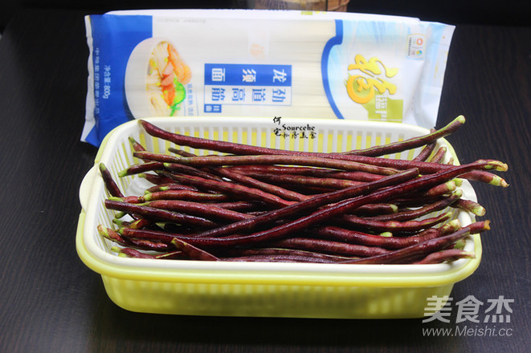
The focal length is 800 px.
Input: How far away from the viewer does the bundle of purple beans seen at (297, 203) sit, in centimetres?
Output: Roughly 60.3 cm from the viewpoint.
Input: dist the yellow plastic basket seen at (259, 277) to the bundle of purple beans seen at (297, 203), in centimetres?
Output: Close to 8.4 cm.
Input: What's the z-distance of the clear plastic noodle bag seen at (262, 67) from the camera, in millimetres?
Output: Depth: 757 mm.
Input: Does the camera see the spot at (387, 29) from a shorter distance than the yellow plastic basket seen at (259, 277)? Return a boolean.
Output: false
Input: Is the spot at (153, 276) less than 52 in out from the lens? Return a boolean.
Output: true
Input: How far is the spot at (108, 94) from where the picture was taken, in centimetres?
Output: Around 75.7 cm.
